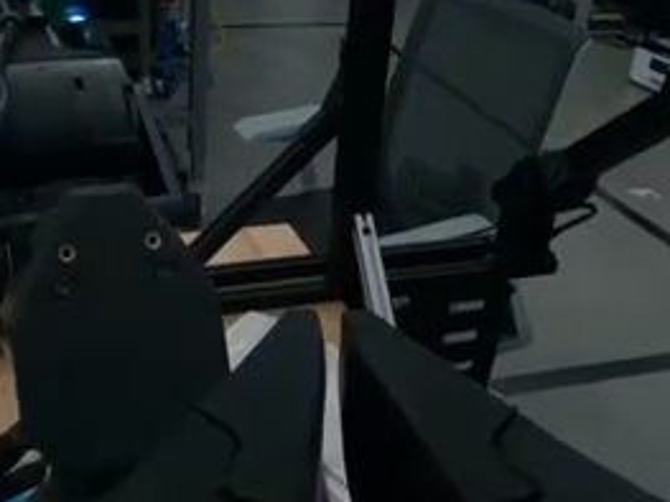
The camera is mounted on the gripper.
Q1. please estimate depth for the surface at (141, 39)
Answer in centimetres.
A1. 348.7

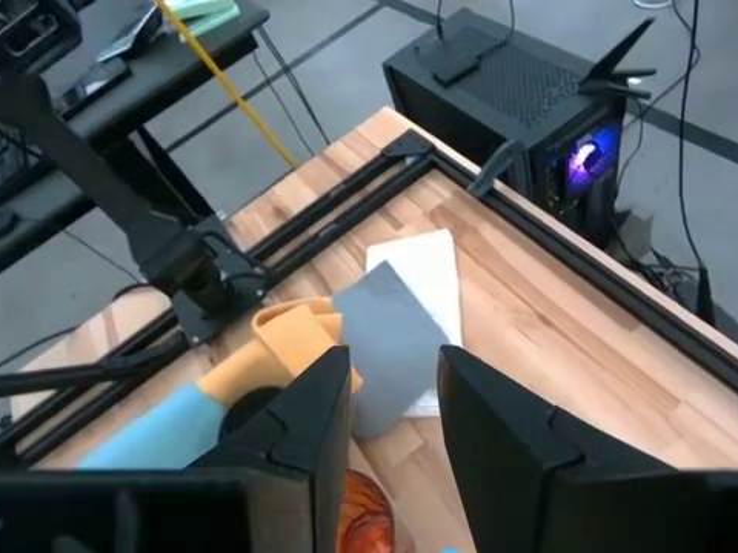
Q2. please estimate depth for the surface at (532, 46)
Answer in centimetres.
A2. 110.9

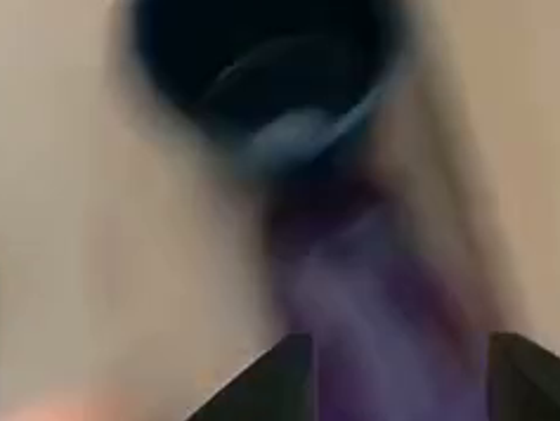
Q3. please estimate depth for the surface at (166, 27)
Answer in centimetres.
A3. 28.2

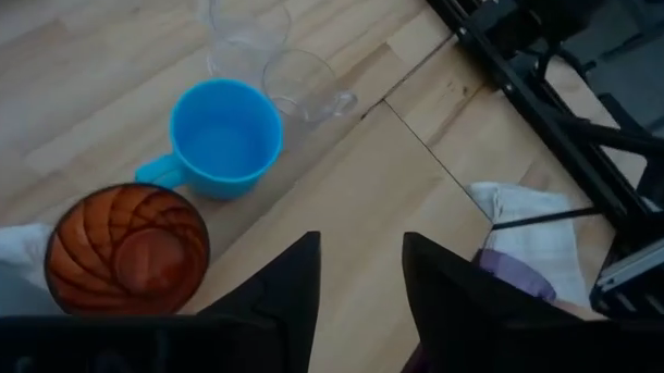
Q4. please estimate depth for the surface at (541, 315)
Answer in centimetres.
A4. 5.9

